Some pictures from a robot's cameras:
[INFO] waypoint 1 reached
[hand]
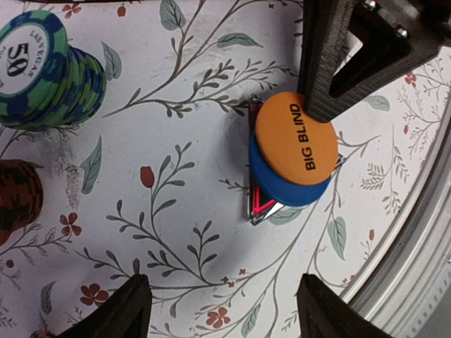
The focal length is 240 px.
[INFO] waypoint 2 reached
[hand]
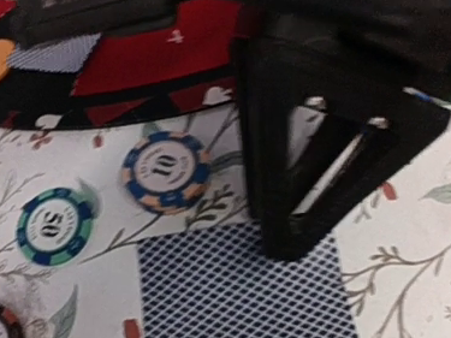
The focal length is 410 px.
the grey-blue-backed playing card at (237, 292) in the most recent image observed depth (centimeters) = 16.3
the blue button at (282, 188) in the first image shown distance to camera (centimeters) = 11.4
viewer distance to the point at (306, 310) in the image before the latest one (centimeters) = 8.1
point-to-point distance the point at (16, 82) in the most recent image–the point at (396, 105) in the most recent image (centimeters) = 22.2
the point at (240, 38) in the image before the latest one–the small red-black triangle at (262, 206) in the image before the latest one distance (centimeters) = 9.7
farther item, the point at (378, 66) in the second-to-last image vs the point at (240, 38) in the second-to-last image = point at (240, 38) in the second-to-last image
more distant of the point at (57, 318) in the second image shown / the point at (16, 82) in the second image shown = point at (16, 82) in the second image shown
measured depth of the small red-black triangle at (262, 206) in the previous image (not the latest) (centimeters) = 12.5
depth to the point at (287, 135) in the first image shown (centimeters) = 11.2
